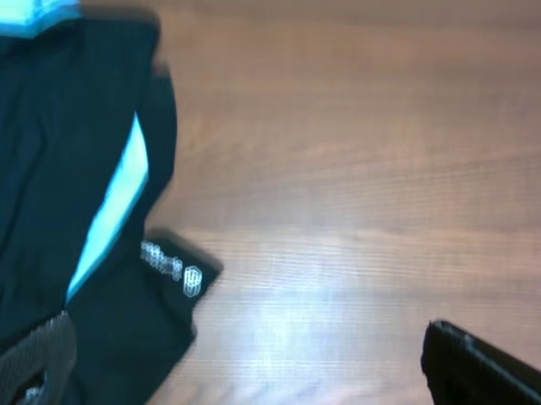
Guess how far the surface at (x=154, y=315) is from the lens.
approximately 357mm
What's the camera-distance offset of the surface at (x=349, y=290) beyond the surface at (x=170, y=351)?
approximately 53mm
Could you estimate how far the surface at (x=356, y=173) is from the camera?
approximately 469mm
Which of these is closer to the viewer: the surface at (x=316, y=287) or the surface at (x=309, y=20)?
the surface at (x=316, y=287)
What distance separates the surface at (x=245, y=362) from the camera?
approximately 359mm
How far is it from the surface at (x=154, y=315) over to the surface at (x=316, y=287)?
approximately 170mm
